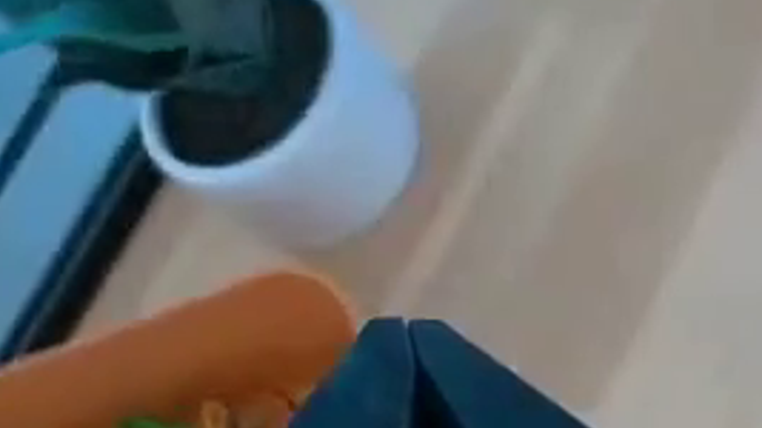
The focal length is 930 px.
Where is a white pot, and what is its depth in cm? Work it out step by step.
Position in the image: (318, 184)
Edges: (214, 204), (377, 48)
Apparent size = sqrt((377 - 214)^2 + (204 - 48)^2) = 226 px
True size: about 8.9 cm
Depth = focal length * true size / apparent size = 930 * 8.9 / 226 = 36.6 cm
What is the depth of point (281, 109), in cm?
35.7
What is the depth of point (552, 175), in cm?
36.7
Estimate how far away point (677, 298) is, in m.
0.32
